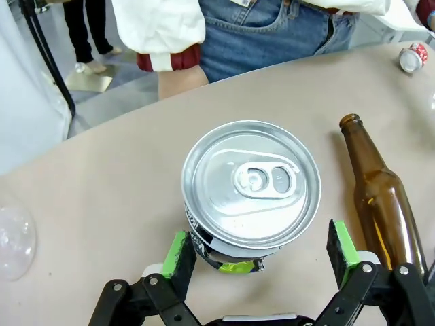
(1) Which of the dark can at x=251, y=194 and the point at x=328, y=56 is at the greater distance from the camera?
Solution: The point at x=328, y=56, by depth.
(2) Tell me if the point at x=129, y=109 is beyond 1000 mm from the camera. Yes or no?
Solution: yes
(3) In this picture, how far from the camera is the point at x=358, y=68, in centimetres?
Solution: 35.1 cm from the camera.
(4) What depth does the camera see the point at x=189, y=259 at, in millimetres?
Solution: Depth: 129 mm.
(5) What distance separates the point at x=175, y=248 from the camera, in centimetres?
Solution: Close to 12.2 cm.
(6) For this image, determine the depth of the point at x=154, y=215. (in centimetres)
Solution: 21.0 cm or so.
